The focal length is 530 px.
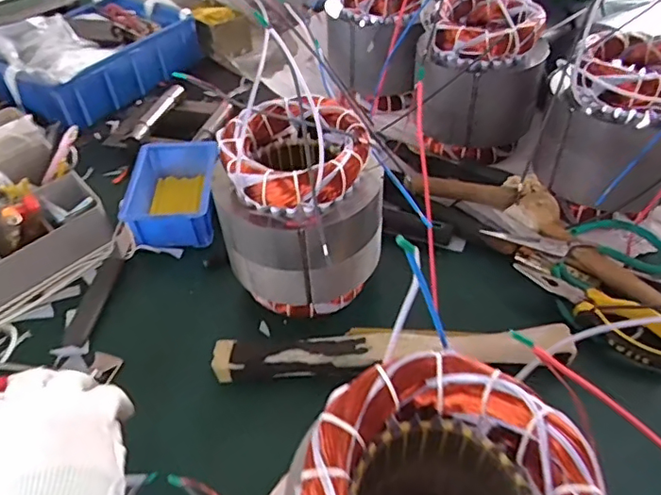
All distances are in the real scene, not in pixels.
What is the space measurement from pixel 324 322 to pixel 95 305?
0.246 meters

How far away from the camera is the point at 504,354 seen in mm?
489

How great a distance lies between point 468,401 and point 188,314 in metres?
0.353

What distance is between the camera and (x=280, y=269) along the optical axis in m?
0.482

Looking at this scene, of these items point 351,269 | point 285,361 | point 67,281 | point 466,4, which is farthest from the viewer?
point 466,4

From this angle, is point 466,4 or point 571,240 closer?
point 571,240

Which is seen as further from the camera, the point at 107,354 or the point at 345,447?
the point at 107,354

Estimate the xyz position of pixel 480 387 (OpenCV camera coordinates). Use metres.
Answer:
(0.077, 0.073, 0.272)

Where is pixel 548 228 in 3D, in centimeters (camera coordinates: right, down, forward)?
(23.9, -2.0, 58.3)

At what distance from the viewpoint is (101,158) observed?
74.9 centimetres

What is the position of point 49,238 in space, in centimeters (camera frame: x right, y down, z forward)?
(-31.3, -1.0, 58.9)

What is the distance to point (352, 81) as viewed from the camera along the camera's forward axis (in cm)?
80.3

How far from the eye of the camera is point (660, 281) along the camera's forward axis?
0.544m

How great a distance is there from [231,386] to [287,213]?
0.173m

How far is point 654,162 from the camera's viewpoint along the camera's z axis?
55.0 centimetres

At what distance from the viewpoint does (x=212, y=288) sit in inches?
22.69

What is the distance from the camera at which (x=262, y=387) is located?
494mm

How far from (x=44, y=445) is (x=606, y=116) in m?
0.571

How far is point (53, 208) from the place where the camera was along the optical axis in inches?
22.61

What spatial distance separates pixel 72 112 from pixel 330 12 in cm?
41.4

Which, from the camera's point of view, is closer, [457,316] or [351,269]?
[351,269]

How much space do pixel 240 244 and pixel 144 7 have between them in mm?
707

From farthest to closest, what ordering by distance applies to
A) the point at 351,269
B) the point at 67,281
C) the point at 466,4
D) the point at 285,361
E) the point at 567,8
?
the point at 567,8, the point at 466,4, the point at 67,281, the point at 351,269, the point at 285,361
